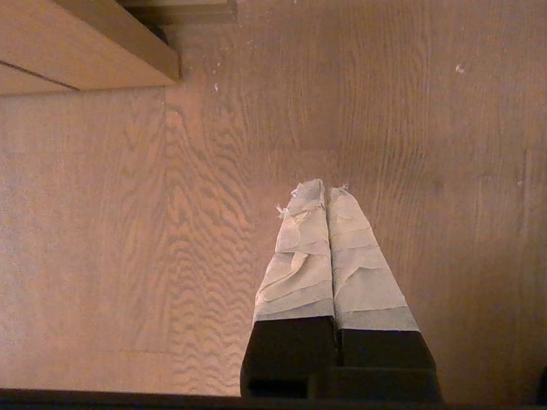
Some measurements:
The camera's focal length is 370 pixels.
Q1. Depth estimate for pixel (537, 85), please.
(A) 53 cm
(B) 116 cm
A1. (A)

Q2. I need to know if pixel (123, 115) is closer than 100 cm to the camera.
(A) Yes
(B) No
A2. (A)

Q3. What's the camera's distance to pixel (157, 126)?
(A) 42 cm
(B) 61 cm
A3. (B)

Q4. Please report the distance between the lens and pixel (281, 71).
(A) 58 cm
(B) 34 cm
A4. (A)

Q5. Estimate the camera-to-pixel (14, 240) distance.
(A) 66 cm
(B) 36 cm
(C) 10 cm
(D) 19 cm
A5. (A)

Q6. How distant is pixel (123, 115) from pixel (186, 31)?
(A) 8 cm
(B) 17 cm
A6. (B)

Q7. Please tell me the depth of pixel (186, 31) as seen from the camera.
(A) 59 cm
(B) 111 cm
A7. (A)

